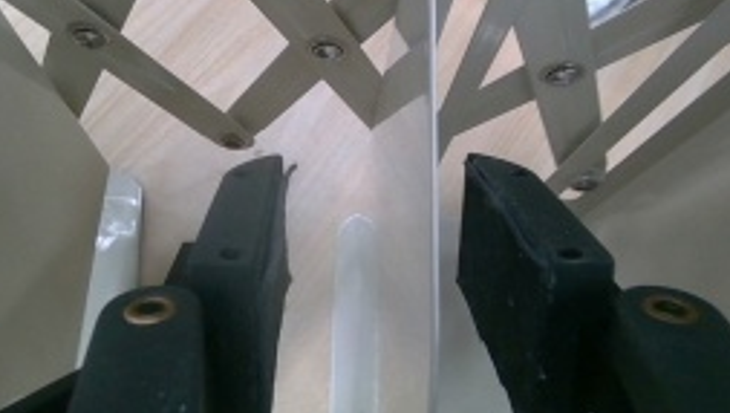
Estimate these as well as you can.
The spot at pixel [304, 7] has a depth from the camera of 13.4 centimeters.
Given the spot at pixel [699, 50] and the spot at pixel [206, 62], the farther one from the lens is the spot at pixel [206, 62].
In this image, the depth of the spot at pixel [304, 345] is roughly 21.3 centimeters.
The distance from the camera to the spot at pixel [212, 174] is 22.9 centimeters.
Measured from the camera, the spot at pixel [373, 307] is 21.9 centimeters away.
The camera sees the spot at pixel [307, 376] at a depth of 20.9 centimeters.
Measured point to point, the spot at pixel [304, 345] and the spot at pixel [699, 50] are 14.3 centimeters apart.
